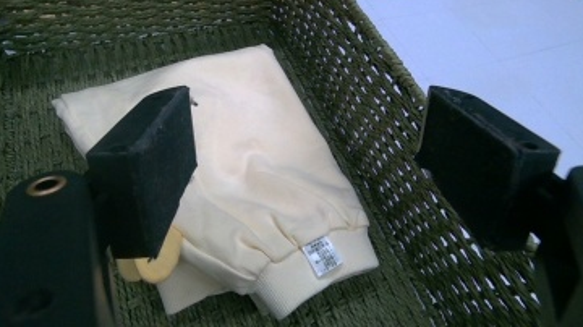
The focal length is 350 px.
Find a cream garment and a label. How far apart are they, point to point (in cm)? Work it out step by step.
Cream garment: pixel (238, 174), depth ≈ 24.6 cm
Label: pixel (323, 256), depth ≈ 21.7 cm
Offset across the image ≈ 7.4 cm
Depth offset = 24.6 - 21.7 = 2.9 cm
Total distance = √(offset across the image² + depth offset²) = √(7.4² + 2.9²) = 7.9 cm
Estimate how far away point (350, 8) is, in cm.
24.9
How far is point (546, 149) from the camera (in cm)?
7.4
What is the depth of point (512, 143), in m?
0.076
